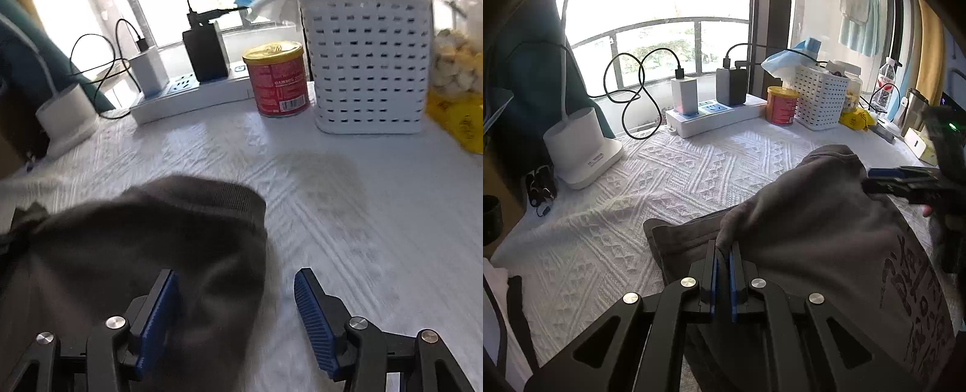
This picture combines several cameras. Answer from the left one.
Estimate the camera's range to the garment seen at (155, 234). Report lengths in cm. Around 14.1 centimetres.
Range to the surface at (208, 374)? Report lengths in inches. Around 3.8 inches.
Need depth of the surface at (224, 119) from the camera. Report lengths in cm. Around 25.5 centimetres.
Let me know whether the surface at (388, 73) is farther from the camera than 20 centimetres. No.
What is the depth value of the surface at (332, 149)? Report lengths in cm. Around 18.6 centimetres.
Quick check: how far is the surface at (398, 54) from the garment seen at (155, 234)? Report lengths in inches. Around 7.8 inches.
